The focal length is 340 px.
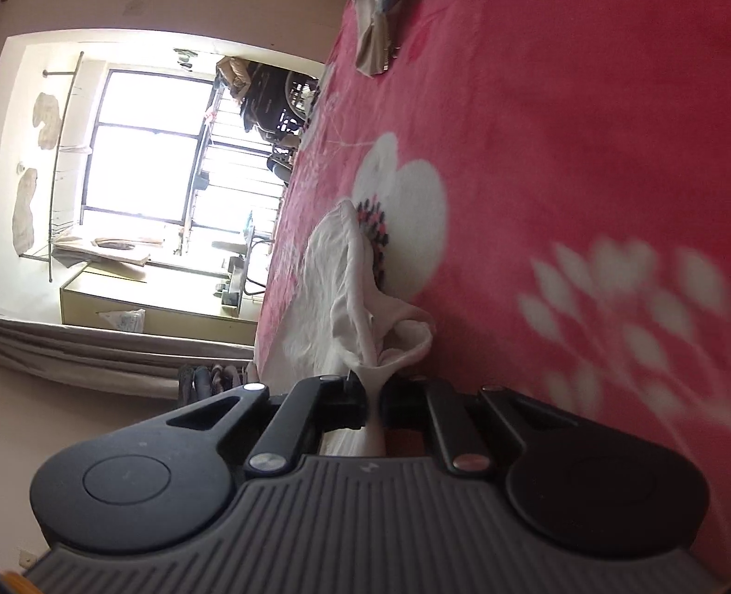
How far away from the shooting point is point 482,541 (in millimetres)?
39

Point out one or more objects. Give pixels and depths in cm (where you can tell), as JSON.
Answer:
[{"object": "low cabinet", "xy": [150, 309], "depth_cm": 186.2}, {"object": "bright window", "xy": [145, 144]}, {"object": "tan garment", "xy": [375, 42], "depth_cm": 32.8}, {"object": "pink blanket", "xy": [572, 157], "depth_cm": 11.2}]

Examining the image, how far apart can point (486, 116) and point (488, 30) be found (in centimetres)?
7.2

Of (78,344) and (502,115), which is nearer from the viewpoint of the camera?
(502,115)

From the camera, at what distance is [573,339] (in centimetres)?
10.6

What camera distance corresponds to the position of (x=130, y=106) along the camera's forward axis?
250.5 centimetres

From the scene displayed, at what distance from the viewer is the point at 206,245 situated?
325.9cm

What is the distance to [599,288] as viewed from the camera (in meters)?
0.099

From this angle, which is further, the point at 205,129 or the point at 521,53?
the point at 205,129

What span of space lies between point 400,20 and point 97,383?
6.474 feet

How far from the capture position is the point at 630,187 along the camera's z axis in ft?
0.289

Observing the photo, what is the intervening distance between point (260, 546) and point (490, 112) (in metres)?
0.200

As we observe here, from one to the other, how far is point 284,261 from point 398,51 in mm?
403

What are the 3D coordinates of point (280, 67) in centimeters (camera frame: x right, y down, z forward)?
(-50.5, -133.9, 166.8)

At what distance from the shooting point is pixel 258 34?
4.042ft

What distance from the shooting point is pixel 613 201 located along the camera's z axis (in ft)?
0.312

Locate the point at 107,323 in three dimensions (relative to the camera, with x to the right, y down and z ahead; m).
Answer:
(-1.617, 0.184, 1.725)

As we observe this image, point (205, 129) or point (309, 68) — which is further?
point (205, 129)
